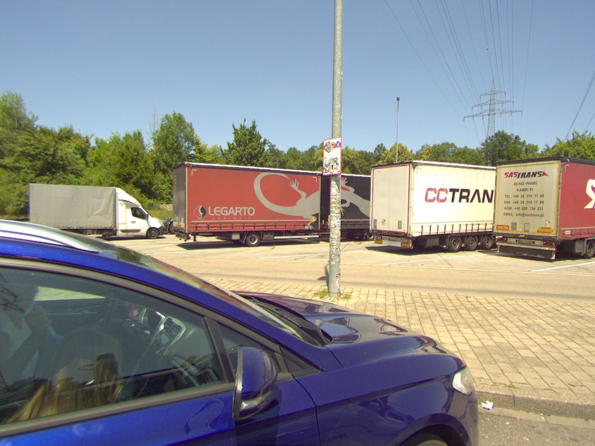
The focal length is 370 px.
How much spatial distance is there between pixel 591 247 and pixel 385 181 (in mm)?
9376

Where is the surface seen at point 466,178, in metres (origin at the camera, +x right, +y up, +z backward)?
(8.15, 2.07, -17.94)

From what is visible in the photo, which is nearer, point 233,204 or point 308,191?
point 233,204

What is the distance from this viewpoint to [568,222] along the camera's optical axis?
1522 cm

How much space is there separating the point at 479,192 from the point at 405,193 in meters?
5.32

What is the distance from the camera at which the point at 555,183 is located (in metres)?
14.5

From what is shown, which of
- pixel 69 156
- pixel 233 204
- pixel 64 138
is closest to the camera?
pixel 233 204

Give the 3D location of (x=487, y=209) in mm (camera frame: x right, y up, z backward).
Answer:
(9677, 649, -18967)

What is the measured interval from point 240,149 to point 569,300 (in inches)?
1563

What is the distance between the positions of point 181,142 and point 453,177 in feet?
103

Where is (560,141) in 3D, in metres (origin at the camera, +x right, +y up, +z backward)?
(27.47, 8.17, -39.14)

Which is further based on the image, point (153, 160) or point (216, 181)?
point (153, 160)

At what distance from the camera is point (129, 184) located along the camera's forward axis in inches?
1279

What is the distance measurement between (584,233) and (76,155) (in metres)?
44.0

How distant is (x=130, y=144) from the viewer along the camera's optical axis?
3722cm

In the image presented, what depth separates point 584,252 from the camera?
634 inches

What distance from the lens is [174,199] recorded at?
1875 centimetres

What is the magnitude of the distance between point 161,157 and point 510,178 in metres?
35.6

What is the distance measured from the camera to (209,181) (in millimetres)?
17717

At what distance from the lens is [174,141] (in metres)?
39.8

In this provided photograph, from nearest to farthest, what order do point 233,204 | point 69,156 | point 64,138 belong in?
point 233,204, point 69,156, point 64,138

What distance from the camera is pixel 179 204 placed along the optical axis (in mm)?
17383
